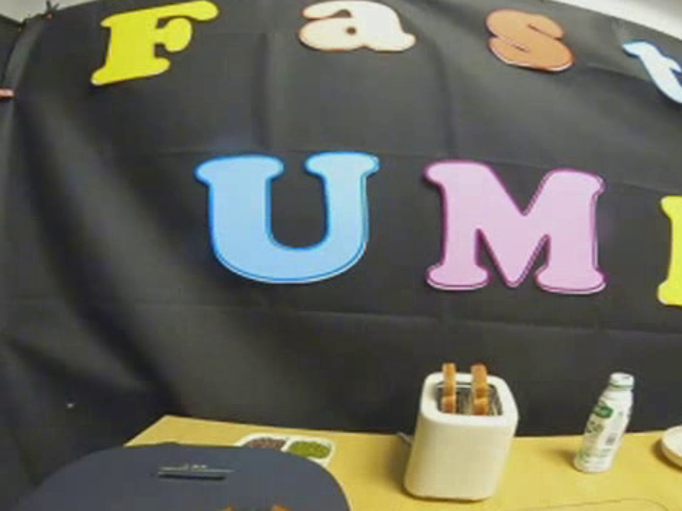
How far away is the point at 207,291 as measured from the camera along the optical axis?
885 mm

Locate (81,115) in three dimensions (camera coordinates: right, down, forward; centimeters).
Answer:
(-56.7, -39.5, 90.2)

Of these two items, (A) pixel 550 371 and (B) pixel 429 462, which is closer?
(B) pixel 429 462

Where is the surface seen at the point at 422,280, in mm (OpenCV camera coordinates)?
(153, 49, 857)

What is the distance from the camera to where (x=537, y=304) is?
0.820 meters

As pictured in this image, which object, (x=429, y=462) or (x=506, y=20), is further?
(x=506, y=20)

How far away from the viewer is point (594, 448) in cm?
59.5

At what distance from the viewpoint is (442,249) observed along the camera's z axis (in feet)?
2.792

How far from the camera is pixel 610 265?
782mm

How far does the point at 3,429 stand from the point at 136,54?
3.626ft

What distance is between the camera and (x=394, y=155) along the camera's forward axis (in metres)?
0.866

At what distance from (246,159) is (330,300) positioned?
35.2 centimetres

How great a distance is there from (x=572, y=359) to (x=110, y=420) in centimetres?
99.0

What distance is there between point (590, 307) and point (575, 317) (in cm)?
3.7

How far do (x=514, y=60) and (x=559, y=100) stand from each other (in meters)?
0.128

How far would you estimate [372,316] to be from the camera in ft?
2.842

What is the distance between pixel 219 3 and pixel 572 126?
0.802 meters

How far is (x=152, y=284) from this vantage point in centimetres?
86.6

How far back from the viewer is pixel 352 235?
2.837 ft

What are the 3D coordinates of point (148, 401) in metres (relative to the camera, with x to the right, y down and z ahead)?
(-0.407, 0.350, 0.873)
